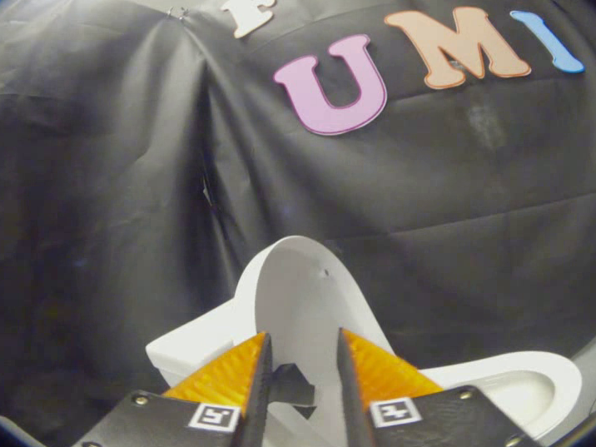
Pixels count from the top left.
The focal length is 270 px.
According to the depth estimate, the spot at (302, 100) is 77 cm from the camera.
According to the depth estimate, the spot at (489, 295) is 61 cm from the camera.
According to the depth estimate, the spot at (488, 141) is 56 cm from the camera.
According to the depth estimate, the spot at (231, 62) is 84 cm from the camera.
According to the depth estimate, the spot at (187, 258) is 63 cm from the camera.
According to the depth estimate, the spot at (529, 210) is 53 cm from the camera.
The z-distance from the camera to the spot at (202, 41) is 84 cm.
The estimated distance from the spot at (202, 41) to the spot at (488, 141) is 113 cm.
